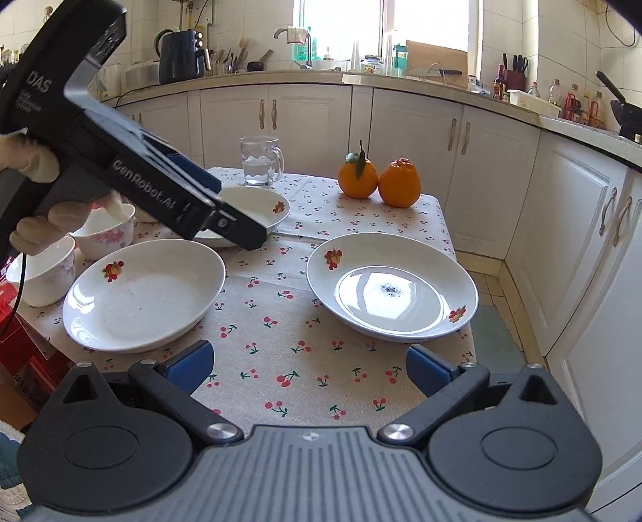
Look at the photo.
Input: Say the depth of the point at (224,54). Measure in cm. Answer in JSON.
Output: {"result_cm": 142.2}
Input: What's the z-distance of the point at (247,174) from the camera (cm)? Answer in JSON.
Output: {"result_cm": 58.5}
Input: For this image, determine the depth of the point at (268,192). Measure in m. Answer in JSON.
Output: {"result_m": 0.473}
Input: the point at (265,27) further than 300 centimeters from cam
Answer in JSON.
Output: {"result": false}
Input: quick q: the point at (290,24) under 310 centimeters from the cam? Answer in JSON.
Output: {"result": true}
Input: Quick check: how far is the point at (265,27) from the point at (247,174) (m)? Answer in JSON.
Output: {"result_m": 1.495}
